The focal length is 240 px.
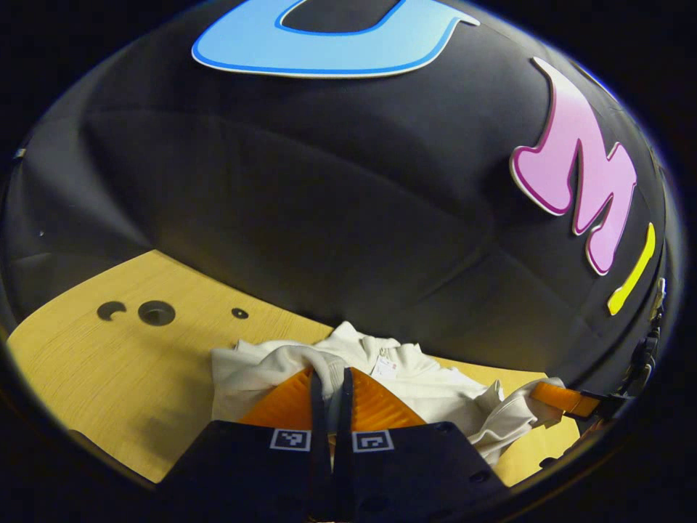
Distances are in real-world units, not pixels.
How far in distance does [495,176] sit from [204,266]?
0.410m

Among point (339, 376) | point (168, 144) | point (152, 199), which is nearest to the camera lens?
point (339, 376)

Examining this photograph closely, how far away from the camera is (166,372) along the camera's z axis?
171 mm

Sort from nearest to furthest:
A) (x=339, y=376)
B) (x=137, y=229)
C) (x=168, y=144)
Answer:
(x=339, y=376) < (x=168, y=144) < (x=137, y=229)

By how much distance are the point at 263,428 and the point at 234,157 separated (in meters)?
0.256

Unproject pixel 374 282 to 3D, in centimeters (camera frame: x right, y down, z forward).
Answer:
(3.2, 2.9, 28.9)

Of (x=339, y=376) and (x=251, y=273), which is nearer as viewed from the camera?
(x=339, y=376)

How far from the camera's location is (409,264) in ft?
0.867

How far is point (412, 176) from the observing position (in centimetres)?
20.2

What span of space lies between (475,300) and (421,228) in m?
0.146

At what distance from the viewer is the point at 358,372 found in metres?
0.124

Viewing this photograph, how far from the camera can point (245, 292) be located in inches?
13.44

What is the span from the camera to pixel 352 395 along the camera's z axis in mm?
98

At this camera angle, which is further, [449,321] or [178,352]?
[449,321]

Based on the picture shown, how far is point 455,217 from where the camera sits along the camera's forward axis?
222 mm

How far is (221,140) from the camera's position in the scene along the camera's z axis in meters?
0.187

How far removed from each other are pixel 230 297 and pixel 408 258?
0.915ft

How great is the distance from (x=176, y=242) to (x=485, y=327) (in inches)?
20.05

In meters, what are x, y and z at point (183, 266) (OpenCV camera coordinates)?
(-0.295, 0.009, 0.341)

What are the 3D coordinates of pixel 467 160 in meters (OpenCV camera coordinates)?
(0.117, -0.111, 0.185)

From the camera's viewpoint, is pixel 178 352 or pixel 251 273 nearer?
pixel 178 352

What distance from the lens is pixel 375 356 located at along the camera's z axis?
0.335 meters

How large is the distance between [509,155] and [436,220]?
0.118 meters
